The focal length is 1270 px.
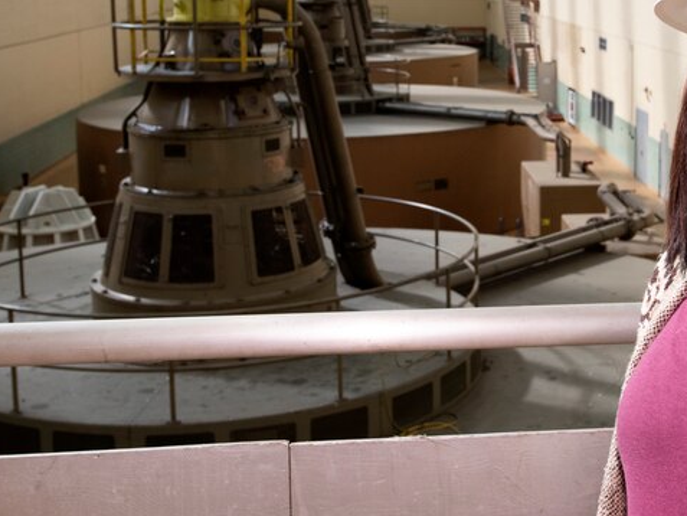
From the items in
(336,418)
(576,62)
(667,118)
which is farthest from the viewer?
(576,62)

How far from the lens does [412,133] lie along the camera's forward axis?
20.4m

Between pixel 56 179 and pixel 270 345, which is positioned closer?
pixel 270 345

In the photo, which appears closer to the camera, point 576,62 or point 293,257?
point 293,257

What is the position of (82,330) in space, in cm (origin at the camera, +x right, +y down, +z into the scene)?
(-44, 12, 224)

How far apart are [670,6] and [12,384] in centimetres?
672

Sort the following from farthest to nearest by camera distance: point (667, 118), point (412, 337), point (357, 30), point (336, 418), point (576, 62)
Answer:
point (576, 62) > point (357, 30) > point (667, 118) > point (336, 418) > point (412, 337)

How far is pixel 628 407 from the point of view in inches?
65.8

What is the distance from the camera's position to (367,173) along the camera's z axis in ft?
65.0

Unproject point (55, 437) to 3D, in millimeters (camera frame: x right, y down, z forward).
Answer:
(-1728, 1081, 7943)

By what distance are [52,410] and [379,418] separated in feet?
6.60

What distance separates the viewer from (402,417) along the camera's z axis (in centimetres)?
832

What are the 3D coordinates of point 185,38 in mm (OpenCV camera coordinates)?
(-1126, -1576, 9233)

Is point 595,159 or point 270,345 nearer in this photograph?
point 270,345

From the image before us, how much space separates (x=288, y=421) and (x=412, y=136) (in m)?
12.8

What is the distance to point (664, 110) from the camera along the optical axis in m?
20.8

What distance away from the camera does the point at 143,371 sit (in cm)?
869

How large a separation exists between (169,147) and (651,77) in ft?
47.6

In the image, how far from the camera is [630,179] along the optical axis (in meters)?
23.9

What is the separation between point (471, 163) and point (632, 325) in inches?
755

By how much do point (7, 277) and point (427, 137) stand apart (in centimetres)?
1024

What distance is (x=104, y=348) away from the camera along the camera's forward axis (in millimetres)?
2228

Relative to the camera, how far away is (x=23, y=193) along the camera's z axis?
1549 centimetres
